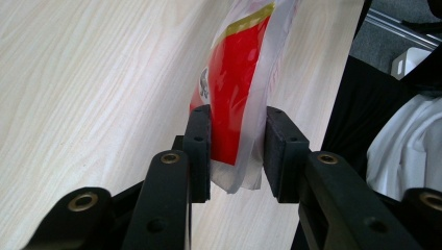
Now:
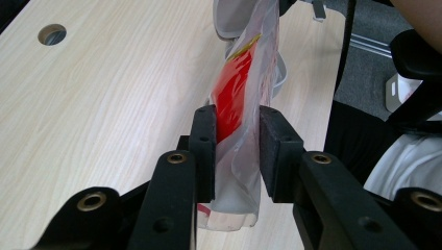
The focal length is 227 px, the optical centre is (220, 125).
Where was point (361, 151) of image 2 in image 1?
[371, 107]
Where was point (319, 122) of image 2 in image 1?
[335, 63]
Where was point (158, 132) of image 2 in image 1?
[152, 55]
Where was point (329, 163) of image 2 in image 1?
on the gripper
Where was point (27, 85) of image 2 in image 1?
out of view
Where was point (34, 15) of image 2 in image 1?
out of view
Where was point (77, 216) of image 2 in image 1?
on the gripper
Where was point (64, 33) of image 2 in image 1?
out of view
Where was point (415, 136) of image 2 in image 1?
[432, 96]
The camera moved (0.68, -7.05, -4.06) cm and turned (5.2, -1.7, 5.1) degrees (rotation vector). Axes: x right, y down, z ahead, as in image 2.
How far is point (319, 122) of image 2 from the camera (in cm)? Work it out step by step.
In image 1: (335, 63)
Lens distortion: small
Corrected for the turn = (335, 63) rotated by (-5.2, 1.7, -5.1) degrees = (336, 74)
Disparity in y = 74 − 122 = -48 px
Pixels from centre = 74 − 125 = -51 px
Depth = (focal length × move down − pixels from centre × move ahead) / disparity = (227 × (-7.05) − (-51) × (-4.06)) / (-48) = (-1600.35 − 207.06) / (-48) = -1807.41 / (-48) = 37.7 cm
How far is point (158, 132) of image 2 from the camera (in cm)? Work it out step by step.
In image 1: (152, 55)
Lens distortion: small
Corrected for the turn = (152, 55) rotated by (-5.2, 1.7, -5.1) degrees = (156, 83)
Disparity in y = 83 − 132 = -49 px
Pixels from centre = 83 − 125 = -42 px
Depth = (focal length × move down − pixels from centre × move ahead) / disparity = (227 × (-7.05) − (-42) × (-4.06)) / (-49) = (-1600.35 − 170.52) / (-49) = -1770.87 / (-49) = 36.1 cm
